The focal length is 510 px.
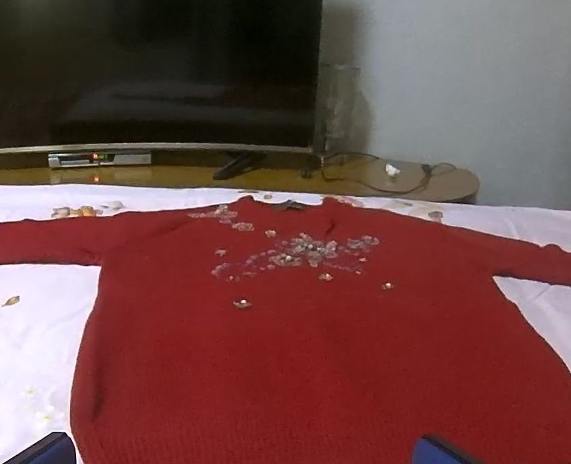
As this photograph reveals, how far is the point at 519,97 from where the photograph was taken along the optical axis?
4.762 ft

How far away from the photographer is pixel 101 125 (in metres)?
1.17

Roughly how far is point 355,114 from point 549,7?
738 mm

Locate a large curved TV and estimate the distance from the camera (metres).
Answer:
(102, 39), 1.091 metres

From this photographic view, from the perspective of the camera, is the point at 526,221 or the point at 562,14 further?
the point at 562,14

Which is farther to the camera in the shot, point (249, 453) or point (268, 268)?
point (268, 268)

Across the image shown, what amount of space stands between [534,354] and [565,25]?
1.42 meters

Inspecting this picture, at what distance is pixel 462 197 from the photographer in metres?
1.23

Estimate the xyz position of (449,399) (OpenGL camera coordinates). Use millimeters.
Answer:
(115, -112, -331)

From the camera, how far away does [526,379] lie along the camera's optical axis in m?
0.35

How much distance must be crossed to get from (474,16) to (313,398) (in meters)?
1.40

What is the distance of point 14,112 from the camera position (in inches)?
44.45

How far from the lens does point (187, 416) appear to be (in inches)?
11.83

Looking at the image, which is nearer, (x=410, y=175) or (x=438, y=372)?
(x=438, y=372)

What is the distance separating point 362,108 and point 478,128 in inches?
14.58

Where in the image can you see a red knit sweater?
(315, 362)

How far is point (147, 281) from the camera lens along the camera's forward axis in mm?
480

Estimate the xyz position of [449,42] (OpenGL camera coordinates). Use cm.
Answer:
(48.2, 57.0, -139.5)

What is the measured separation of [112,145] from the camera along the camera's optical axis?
119.2 cm

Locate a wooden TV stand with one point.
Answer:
(136,180)
